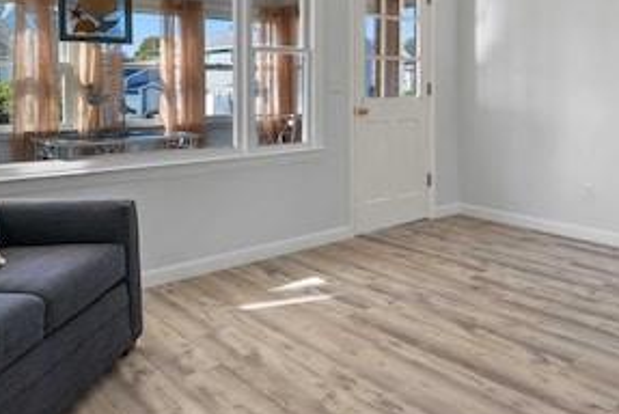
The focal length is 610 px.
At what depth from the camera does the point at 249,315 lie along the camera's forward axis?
10.9ft

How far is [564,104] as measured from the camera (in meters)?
4.57

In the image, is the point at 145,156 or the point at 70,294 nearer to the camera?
the point at 70,294

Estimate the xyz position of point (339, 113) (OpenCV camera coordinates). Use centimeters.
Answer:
(24, -73, 460)

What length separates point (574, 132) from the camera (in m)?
4.55

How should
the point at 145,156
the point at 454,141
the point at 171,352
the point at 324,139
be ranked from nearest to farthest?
the point at 171,352, the point at 145,156, the point at 324,139, the point at 454,141

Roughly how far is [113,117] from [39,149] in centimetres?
59

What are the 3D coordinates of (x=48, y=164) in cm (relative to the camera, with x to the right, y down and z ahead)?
(-144, -26, 352)

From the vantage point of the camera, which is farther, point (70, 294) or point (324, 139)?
point (324, 139)

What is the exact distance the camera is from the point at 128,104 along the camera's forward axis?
4.95 metres

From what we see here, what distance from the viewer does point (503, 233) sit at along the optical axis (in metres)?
4.82

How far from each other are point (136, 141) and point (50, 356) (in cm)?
269

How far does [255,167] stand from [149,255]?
0.90 m

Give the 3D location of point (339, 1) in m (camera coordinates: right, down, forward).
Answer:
(0.23, -1.56, 4.43)

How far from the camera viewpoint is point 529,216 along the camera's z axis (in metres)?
4.98

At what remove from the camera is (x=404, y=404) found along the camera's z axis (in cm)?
242

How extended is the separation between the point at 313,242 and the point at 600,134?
2277mm

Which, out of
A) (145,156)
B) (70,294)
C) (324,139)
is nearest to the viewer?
(70,294)

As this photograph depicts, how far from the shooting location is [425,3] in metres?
4.99

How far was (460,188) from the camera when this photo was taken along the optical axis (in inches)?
217

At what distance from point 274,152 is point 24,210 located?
1862mm

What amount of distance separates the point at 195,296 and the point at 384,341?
122 centimetres

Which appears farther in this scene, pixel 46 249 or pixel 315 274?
pixel 315 274
